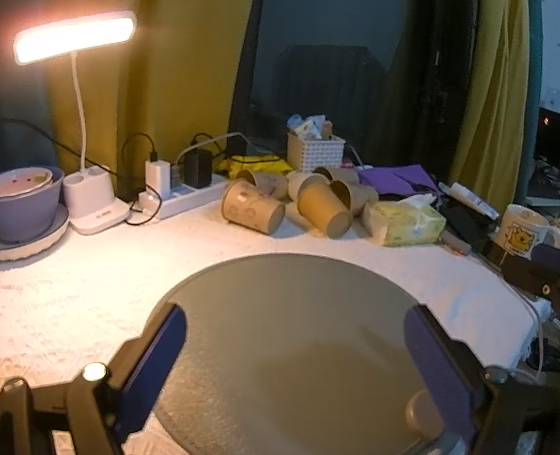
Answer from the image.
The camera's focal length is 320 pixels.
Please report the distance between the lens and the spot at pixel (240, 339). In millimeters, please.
Around 298 millimetres
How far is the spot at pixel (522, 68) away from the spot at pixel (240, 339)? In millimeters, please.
Around 1353 millimetres
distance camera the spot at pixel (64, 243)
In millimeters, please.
Around 401 millimetres
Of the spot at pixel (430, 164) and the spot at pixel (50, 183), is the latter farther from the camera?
No
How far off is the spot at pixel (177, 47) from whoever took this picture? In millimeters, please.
Around 456 millimetres
